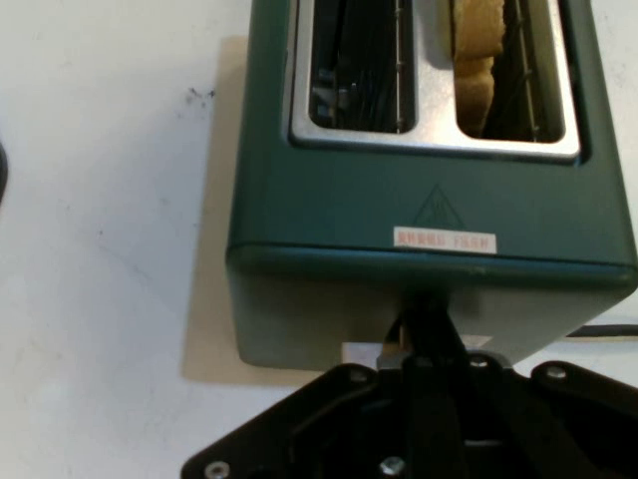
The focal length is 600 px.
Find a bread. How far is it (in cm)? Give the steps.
Location: (479, 25)
Edge pixels: (455, 30), (505, 29)
Apparent size = √((505 − 455)² + (30 − 29)²) = 50 px
Actual size ≈ 1.5 cm
Distance = focal length × actual size / apparent size = 600 × 1.5 / 50 = 18.0 cm
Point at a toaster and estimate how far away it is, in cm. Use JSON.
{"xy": [371, 207], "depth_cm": 17.7}
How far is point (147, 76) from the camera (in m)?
0.377
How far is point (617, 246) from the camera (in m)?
0.179
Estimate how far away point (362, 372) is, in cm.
13.7
